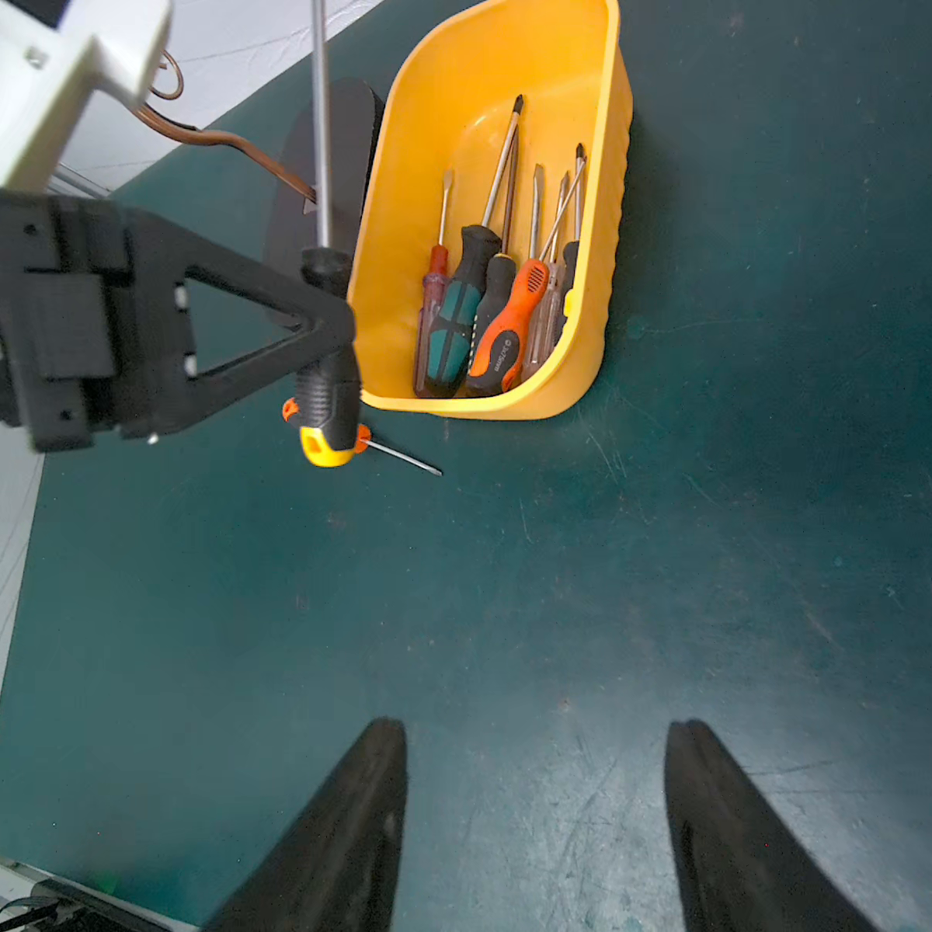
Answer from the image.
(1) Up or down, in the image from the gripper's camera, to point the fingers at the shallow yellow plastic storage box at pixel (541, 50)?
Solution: Up
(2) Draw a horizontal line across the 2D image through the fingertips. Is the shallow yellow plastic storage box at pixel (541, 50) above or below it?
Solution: Above
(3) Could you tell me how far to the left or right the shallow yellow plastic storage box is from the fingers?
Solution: Right by 0.016 m
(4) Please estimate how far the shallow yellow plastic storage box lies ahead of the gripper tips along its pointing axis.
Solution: Around 0.372 m
